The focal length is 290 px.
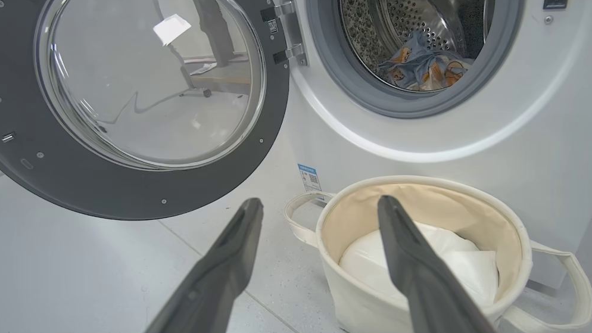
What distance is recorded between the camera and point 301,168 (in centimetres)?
82.9

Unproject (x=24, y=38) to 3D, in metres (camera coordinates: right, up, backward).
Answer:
(-0.313, 0.148, -0.348)

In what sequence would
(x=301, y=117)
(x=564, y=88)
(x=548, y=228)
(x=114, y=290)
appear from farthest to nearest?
(x=114, y=290) → (x=301, y=117) → (x=548, y=228) → (x=564, y=88)

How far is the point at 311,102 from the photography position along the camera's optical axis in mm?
643

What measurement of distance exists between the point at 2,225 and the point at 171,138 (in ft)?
4.591

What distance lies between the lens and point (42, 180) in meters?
0.394

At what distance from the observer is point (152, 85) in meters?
0.449

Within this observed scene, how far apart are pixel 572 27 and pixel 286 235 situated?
0.701 meters

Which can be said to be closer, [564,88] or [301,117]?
[564,88]

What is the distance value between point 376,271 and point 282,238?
13.81 inches

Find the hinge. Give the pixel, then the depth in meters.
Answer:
(295, 28), 0.566 meters

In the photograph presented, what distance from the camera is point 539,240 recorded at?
1.440 ft

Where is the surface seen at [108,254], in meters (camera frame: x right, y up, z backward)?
(-0.592, -0.279, -0.964)

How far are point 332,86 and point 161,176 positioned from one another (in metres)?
0.359

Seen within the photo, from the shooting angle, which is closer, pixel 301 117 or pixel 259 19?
pixel 259 19

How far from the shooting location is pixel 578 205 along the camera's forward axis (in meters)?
0.371

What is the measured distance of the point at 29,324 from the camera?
31.20 inches

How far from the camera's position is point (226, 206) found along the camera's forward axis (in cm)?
100.4
